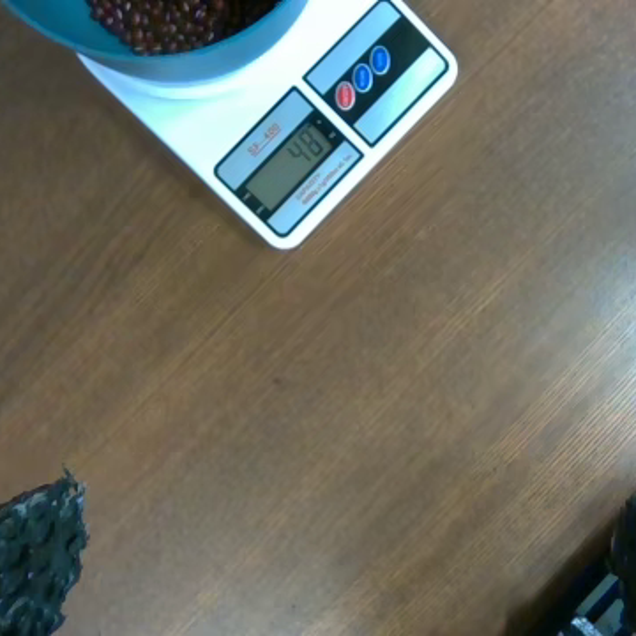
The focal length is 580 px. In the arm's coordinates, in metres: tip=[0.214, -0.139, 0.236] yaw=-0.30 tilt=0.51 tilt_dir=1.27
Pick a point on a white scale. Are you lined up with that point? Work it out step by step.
White scale: pixel (281, 142)
Where the gripper would land: (357, 397)
Offset right in the picture ≈ -0.044 m
Offset up in the picture ≈ 0.146 m
Picture right, in the arm's axes = (cos(yaw), sin(yaw)) = (cos(-0.30), sin(-0.30)) = (0.955, -0.296)
Picture up, in the arm's axes = (-sin(yaw), cos(yaw)) = (0.296, 0.955)
Move = offset right × picture right + offset up × picture up = -0.044 × (0.955, -0.296) + 0.146 × (0.296, 0.955) = (0.001, 0.152) m
New position = tip + move = (0.214, -0.139) + (0.001, 0.152) = (0.215, 0.013) m
Length of the move = √(0.001² + 0.152²) = 0.152 m
Lined up (within 0.02 m)? 0.152 ≥ 0.02, so no
